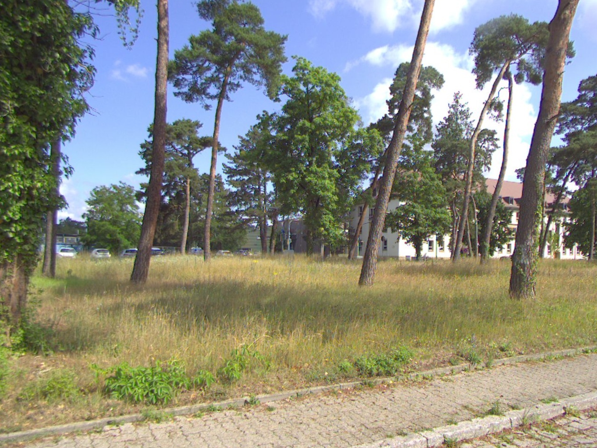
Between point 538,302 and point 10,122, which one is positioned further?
point 538,302

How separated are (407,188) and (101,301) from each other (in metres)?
43.4

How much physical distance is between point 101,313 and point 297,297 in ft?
13.1

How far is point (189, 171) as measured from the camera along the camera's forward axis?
41081 mm

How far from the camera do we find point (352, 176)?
4247cm

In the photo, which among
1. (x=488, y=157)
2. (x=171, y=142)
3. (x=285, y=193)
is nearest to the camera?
(x=285, y=193)

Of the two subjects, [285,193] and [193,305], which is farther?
[285,193]

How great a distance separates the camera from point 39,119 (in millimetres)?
5292

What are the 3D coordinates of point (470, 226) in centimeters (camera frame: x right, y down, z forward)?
(2526, 36, 6732)

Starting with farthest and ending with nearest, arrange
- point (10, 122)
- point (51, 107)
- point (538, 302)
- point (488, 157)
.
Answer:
point (488, 157)
point (538, 302)
point (51, 107)
point (10, 122)

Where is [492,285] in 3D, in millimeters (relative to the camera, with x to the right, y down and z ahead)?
(5593, 1705, 13136)

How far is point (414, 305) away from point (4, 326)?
6.84 metres

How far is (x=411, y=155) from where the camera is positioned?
48.9 meters

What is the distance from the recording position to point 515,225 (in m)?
10.9

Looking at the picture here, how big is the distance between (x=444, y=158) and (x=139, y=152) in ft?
133

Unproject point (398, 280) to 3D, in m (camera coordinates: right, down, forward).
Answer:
(3.03, 1.64, 13.83)

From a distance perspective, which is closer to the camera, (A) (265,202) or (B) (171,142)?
(B) (171,142)

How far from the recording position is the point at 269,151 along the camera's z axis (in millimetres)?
44973

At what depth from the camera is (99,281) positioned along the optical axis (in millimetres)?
14378

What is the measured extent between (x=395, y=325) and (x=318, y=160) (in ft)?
121

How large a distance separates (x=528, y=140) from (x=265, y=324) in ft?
25.2

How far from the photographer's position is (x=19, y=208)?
5.26 m

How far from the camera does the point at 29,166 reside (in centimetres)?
519
